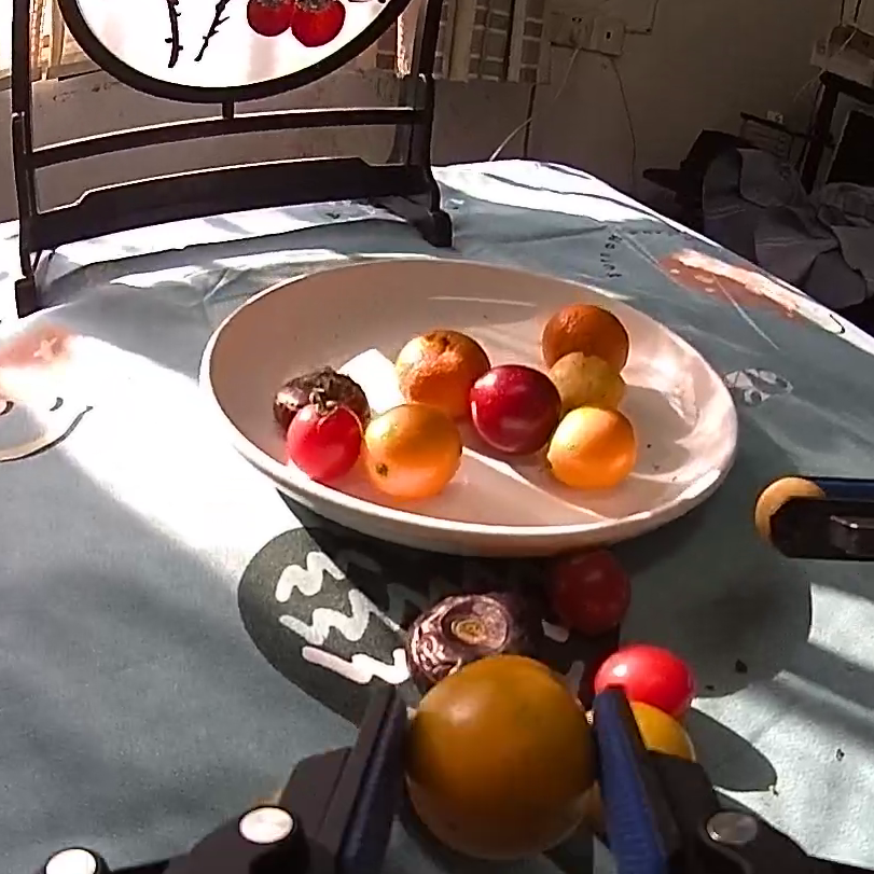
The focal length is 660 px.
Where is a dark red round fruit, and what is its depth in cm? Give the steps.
Pixel: (590, 588)
Edge pixels: (587, 551), (593, 634)
Span in the image = √((593 - 587)² + (634 - 551)²) = 83 px
Real span ≈ 2.9 cm
Distance from the camera = focal length · real span / span in the image = 660 · 2.9 / 83 = 23.1 cm
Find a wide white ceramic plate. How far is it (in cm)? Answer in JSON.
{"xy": [697, 387], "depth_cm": 33.8}
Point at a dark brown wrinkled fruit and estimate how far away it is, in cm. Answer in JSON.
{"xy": [465, 633], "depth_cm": 20.5}
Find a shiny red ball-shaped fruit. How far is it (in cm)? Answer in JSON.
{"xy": [646, 676], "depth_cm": 19.6}
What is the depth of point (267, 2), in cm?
36.8
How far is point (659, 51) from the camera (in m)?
1.151
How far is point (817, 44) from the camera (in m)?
1.107
